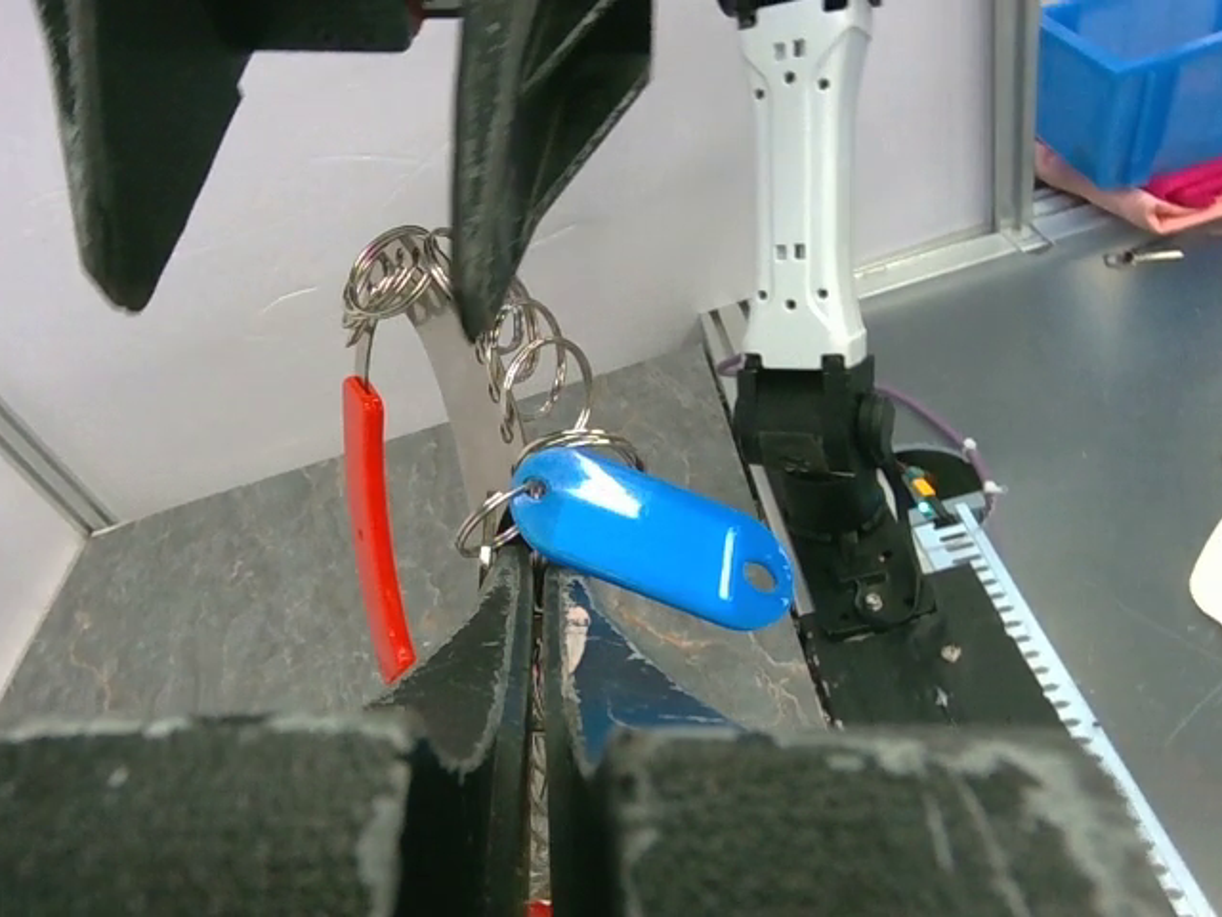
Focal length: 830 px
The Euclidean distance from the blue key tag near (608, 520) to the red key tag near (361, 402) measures 0.10m.
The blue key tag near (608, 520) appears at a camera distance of 0.12m.
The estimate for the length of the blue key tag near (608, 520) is 0.05m.
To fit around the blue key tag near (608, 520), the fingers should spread 0.02m.
